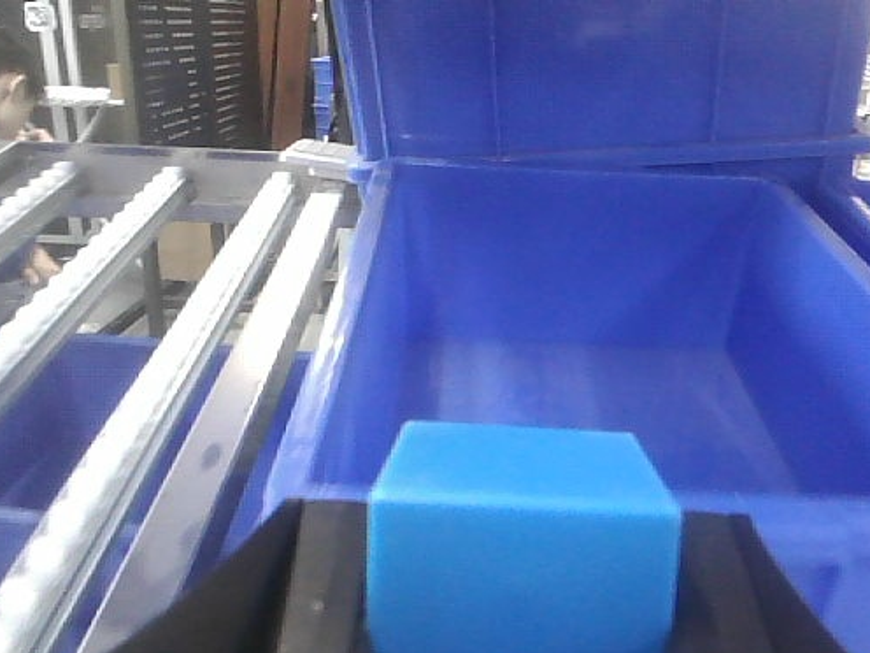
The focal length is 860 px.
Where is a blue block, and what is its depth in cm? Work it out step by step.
Position in the image: (527, 608)
Edge pixels: (368, 599), (670, 612)
Size in pixels = sqrt((670 - 368)^2 + (612 - 599)^2) = 302 px
Real size: about 3.4 cm
Distance = focal length * real size / size in pixels = 860 * 3.4 / 302 = 9.7 cm
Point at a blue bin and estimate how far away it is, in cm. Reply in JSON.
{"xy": [653, 378], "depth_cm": 77.6}
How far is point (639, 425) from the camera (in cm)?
70.8
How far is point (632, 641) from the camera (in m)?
0.098
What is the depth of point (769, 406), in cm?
70.7
